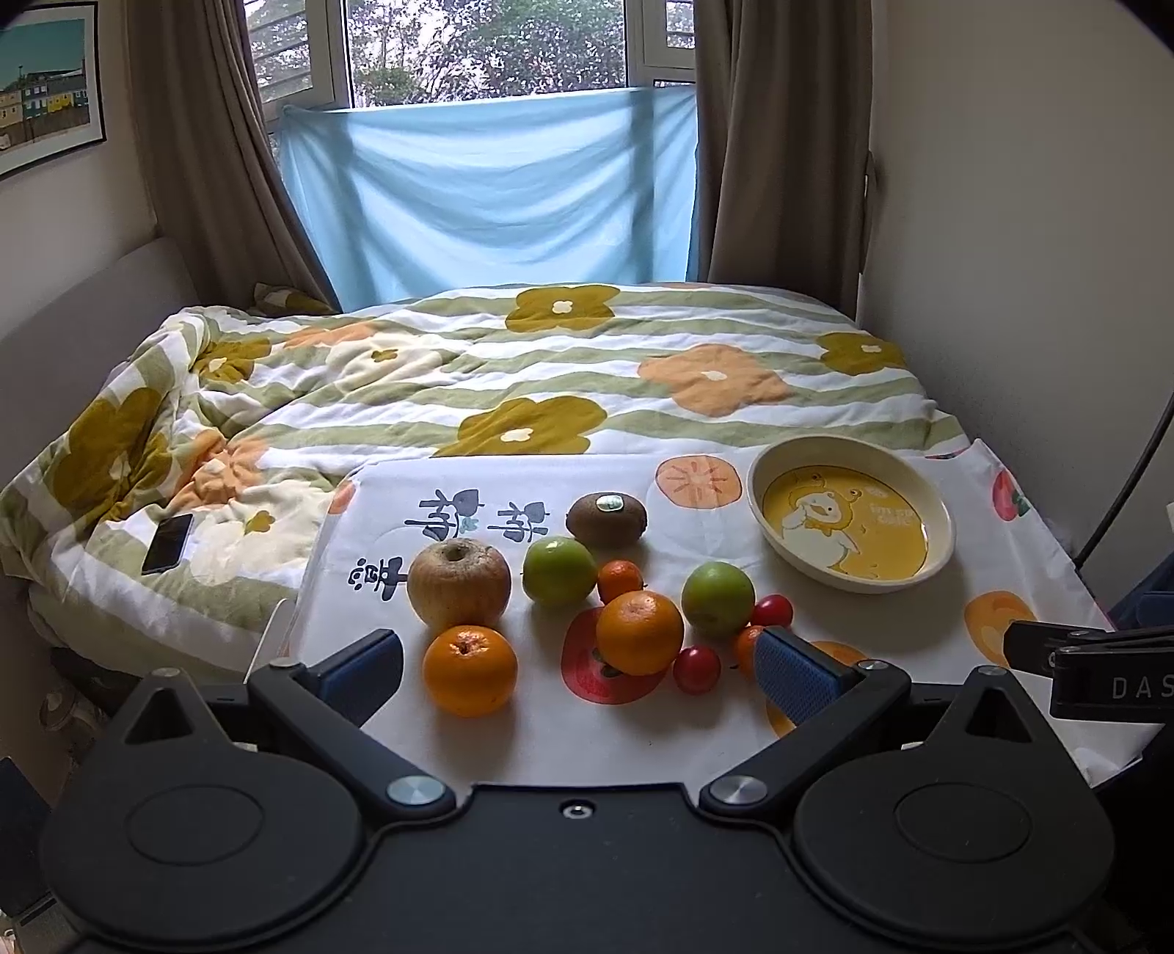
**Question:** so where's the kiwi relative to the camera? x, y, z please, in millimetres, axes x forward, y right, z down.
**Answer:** 430, 25, 7

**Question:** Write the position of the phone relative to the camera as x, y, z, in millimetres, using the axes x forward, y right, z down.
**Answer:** 707, -673, 69

